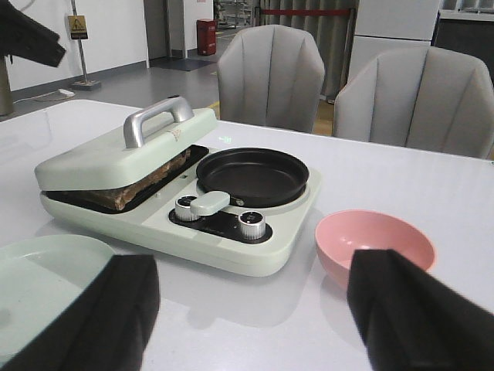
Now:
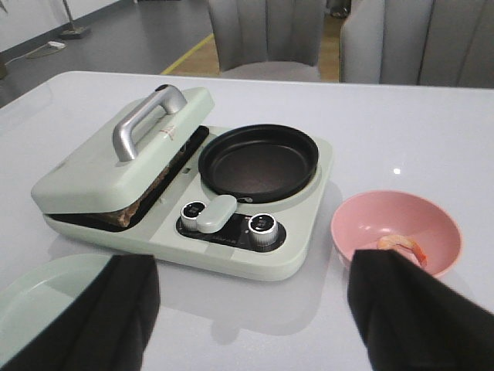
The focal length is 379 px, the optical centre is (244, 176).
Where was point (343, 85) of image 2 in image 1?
[335, 139]
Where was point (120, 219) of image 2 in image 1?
[117, 200]
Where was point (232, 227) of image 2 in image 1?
[222, 222]
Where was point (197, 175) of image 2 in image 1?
[193, 181]
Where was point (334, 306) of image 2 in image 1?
[312, 307]
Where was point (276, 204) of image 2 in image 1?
[265, 210]
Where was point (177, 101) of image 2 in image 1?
[185, 112]
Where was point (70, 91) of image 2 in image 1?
[79, 113]
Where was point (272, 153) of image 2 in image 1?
[265, 172]
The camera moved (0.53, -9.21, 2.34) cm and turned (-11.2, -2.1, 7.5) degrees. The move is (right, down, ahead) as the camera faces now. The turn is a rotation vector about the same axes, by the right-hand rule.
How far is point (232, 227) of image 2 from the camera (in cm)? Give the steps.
Match in image 1: (222, 222)
Lens distortion: small
With the camera's turn undone = (222, 222) rotated by (11.2, 2.1, -7.5) degrees = (237, 149)
Disparity in y = 149 - 227 = -78 px
Pixels from centre = 149 - 176 = -27 px
Depth = (focal length · move down - pixels from centre · move ahead) / disparity = (379 · (-9.21) - (-27) · 2.34) / (-78) = (-3490.59 - (-63.18)) / (-78) = -3427.41 / (-78) = 43.9 cm
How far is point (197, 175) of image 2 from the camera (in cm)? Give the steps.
Match in image 1: (193, 181)
Lens distortion: small
With the camera's turn undone = (193, 181) rotated by (11.2, 2.1, -7.5) degrees = (203, 112)
Disparity in y = 112 - 175 = -63 px
Pixels from centre = 112 - 176 = -64 px
Depth = (focal length · move down - pixels from centre · move ahead) / disparity = (379 · (-9.21) - (-64) · 2.34) / (-63) = (-3490.59 - (-149.76)) / (-63) = -3340.83 / (-63) = 53.0 cm
